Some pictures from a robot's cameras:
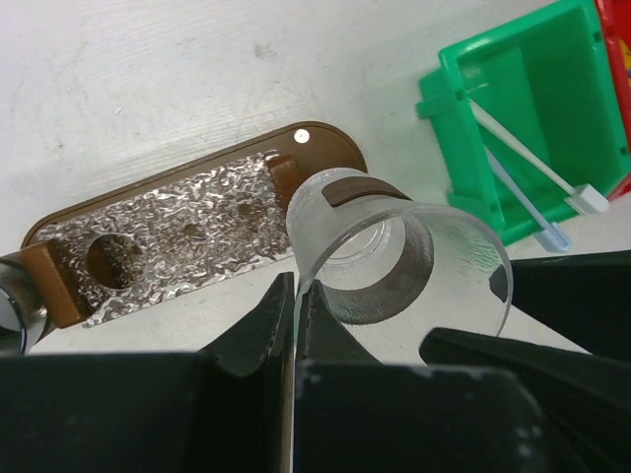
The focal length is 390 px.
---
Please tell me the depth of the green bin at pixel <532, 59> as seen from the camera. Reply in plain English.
The green bin at pixel <532, 59> is at a depth of 340 mm.
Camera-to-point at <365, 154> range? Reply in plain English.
The range from the camera to the point at <365, 154> is 359 mm.
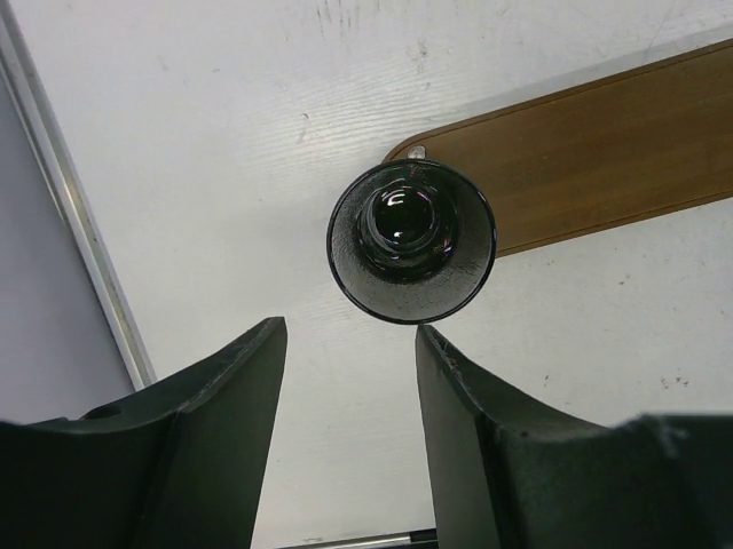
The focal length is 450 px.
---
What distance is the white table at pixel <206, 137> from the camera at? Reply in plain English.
The range from the camera to the white table at pixel <206, 137> is 345 mm.
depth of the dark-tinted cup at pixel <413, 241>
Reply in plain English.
The range from the camera to the dark-tinted cup at pixel <413, 241> is 320 mm.
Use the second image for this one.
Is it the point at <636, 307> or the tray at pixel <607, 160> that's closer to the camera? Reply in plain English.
The point at <636, 307> and the tray at pixel <607, 160> differ in depth, and the closer of them is the tray at pixel <607, 160>.
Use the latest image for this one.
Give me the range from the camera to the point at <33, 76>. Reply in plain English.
Along the camera's viewing axis, the point at <33, 76> is 342 mm out.
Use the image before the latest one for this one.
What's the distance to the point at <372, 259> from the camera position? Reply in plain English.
Looking through the camera, the point at <372, 259> is about 204 mm away.
